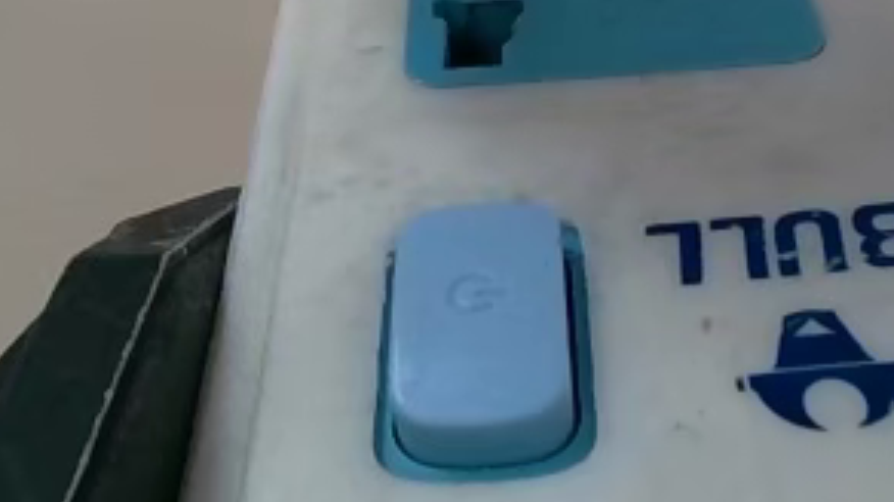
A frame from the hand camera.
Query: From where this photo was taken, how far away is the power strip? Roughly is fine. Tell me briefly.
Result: The power strip sits about 0.07 metres away.
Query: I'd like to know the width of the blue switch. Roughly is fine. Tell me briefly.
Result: About 0.01 metres.
